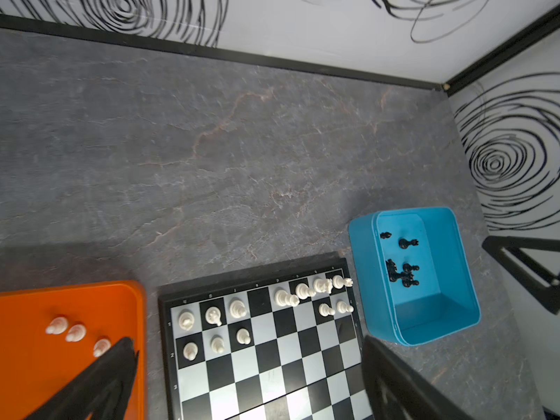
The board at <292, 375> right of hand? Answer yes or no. yes
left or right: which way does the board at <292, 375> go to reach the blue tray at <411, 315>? right
